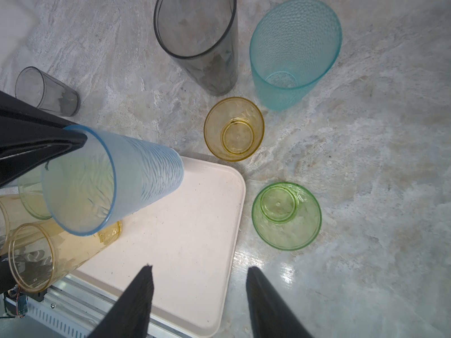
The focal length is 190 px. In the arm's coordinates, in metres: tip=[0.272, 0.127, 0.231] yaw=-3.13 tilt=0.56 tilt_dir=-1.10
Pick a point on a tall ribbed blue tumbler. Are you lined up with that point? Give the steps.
Tall ribbed blue tumbler: pixel (309, 21)
Where the gripper would land: (240, 207)
Error right in the image ≈ 0.077 m
Error up in the image ≈ 0.192 m
Image right, in the arm's axes = (cos(yaw), sin(yaw)) = (cos(-3.13), sin(-3.13)) = (-1.000, -0.012)
Image up, in the arm's axes = (-sin(yaw), cos(yaw)) = (0.012, -1.000)
Move = error right × image right + error up × image up = 0.077 × (-1.000, -0.012) + 0.192 × (0.012, -1.000) = (-0.075, -0.193) m
Target = tip + move = (0.272, 0.127) + (-0.075, -0.193) = (0.197, -0.066) m
Distance to move = √((-0.075)² + (-0.193)²) = 0.207 m
Lined up (within 0.02 m)? 0.207 ≥ 0.02, so no
